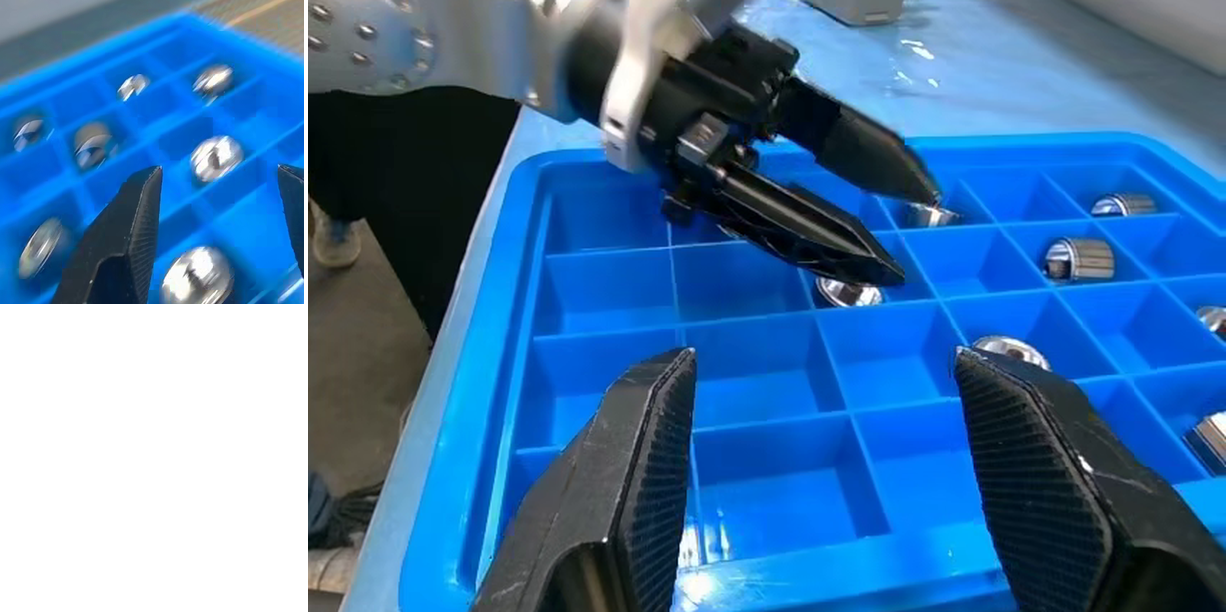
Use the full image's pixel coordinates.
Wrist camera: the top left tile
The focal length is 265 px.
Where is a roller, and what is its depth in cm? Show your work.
Location: (199, 276)
Edges: (164, 278), (233, 278)
Size in the image = 233 − 164 = 69 px
Real size ≈ 3.3 cm
Distance = focal length × real size / size in the image = 265 × 3.3 / 69 = 12.7 cm
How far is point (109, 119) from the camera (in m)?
0.217
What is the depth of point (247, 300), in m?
0.119
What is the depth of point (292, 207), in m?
0.089
